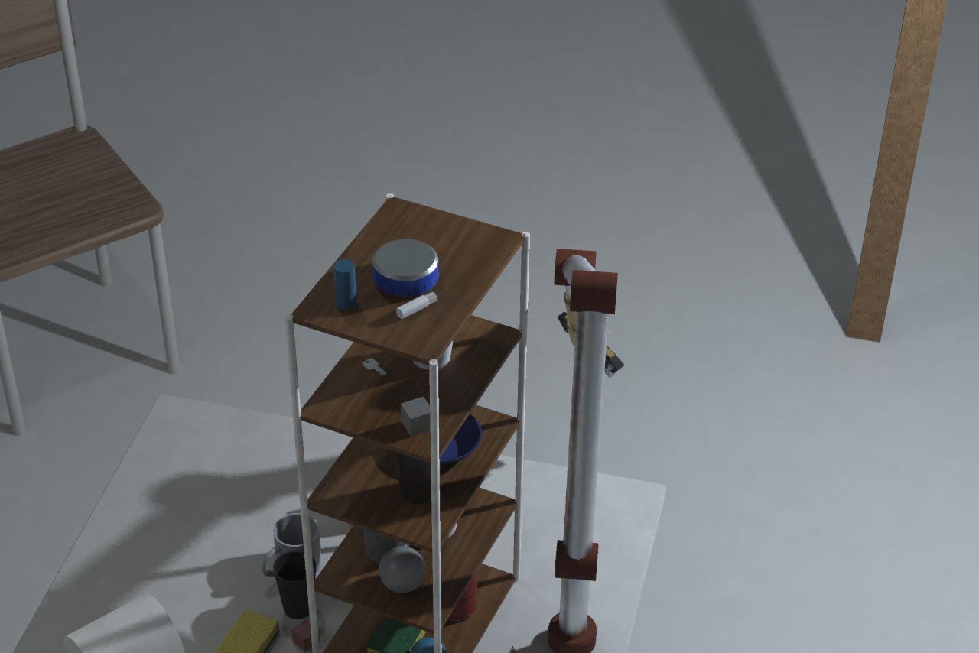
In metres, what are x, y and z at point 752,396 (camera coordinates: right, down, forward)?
(0.603, 0.161, 4.215)

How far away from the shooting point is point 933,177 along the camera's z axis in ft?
15.98

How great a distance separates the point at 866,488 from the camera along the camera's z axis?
4.00 meters

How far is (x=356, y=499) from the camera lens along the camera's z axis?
2.56m

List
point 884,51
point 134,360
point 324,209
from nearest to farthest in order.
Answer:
point 134,360, point 324,209, point 884,51

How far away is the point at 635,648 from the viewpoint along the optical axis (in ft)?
11.98

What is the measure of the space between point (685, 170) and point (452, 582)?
242.3 centimetres

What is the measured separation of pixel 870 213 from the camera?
4.13 m

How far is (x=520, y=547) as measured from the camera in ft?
9.38

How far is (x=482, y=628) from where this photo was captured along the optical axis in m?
2.82

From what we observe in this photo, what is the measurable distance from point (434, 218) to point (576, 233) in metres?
2.21

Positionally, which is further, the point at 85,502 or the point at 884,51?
the point at 884,51

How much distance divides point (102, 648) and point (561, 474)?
1026mm

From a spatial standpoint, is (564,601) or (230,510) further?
(230,510)

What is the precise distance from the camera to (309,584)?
265.0 centimetres

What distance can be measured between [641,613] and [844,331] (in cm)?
103.3

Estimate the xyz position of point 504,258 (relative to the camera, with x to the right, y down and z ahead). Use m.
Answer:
(0.020, -0.089, 2.420)
